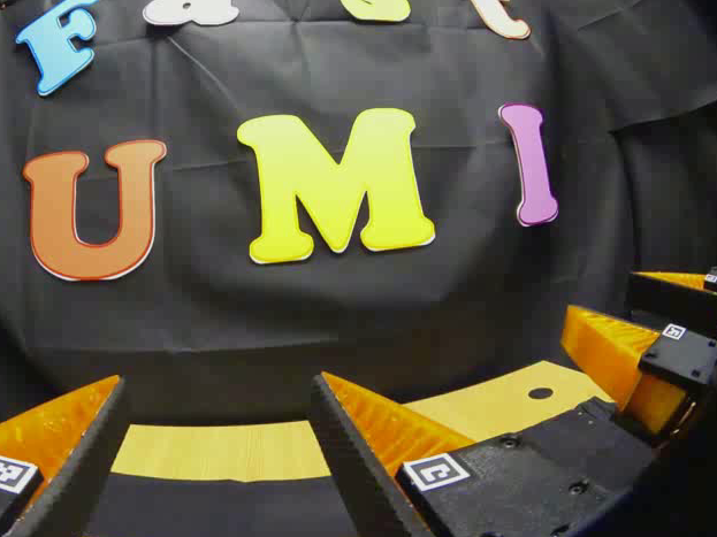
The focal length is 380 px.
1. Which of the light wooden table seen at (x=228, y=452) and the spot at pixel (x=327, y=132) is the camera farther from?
The spot at pixel (x=327, y=132), by depth.
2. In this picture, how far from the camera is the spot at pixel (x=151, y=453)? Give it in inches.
About 20.1 inches.
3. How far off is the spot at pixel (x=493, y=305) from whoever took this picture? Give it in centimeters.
79.4 centimeters.
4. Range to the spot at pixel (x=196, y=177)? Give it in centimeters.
58.3 centimeters from the camera.
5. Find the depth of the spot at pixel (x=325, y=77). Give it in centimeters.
64.3 centimeters.
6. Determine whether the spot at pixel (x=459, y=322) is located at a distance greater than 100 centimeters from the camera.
No.
